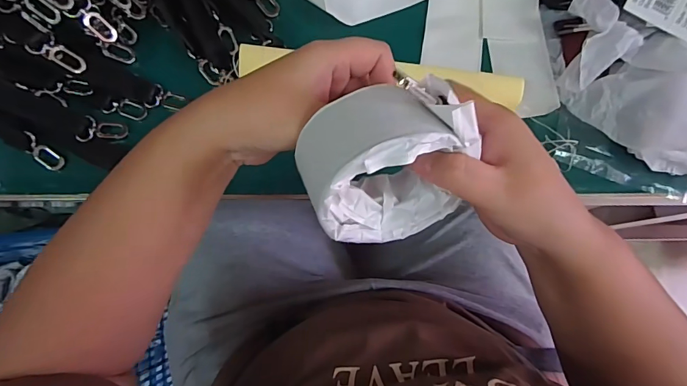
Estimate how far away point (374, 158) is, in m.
0.206
